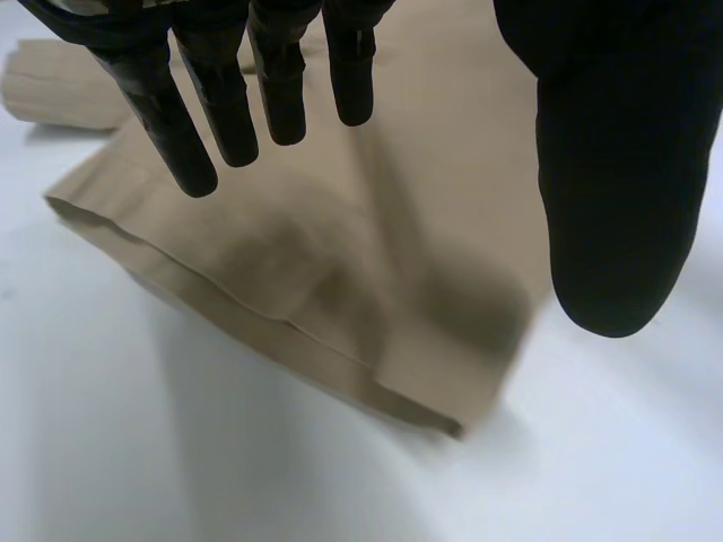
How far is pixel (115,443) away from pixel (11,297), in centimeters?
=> 10.2 centimeters
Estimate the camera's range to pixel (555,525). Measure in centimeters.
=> 16.3 centimeters
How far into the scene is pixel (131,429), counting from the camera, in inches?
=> 6.8 inches
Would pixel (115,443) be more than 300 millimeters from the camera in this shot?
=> nope
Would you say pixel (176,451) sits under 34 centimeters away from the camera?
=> yep
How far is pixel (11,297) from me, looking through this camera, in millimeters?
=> 213 millimeters
